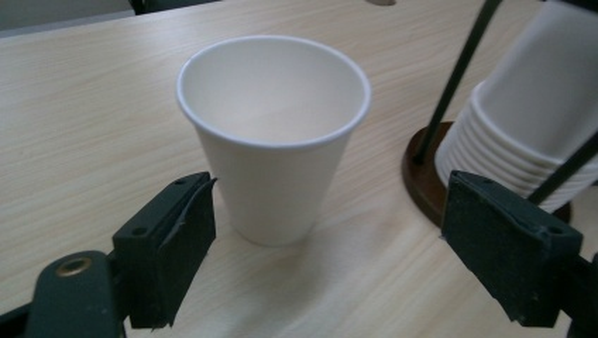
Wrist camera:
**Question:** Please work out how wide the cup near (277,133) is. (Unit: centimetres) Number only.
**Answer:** 7.0

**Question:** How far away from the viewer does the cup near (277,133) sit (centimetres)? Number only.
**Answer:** 17.0

